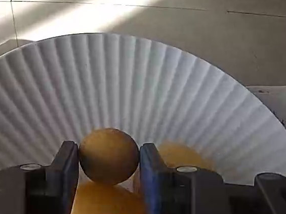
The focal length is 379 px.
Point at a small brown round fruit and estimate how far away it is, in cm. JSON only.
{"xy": [109, 155], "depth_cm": 14.2}
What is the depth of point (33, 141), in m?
0.179
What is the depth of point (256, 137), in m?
0.210
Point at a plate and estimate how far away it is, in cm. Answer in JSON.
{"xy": [89, 74], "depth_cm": 20.6}
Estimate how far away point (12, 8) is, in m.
0.758
